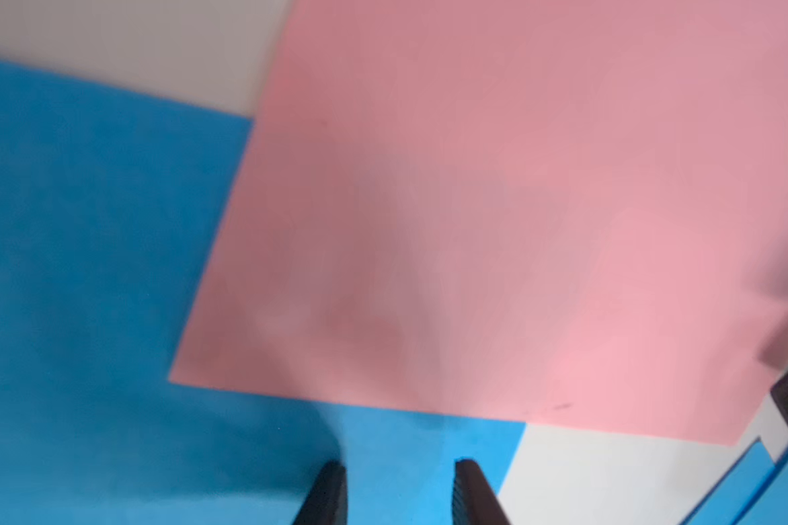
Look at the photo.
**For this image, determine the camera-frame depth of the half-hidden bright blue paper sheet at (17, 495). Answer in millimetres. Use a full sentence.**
In this image, the depth of the half-hidden bright blue paper sheet at (17, 495) is roughly 75 millimeters.

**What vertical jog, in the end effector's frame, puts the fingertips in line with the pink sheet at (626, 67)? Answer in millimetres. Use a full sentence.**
In the gripper frame, the vertical correction needed to align with the pink sheet at (626, 67) is 76 millimeters up.

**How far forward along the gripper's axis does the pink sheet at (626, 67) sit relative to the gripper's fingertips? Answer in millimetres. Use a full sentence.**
Projected onto the approach axis, the distance from the fingertips to the pink sheet at (626, 67) comes to 26 millimeters.

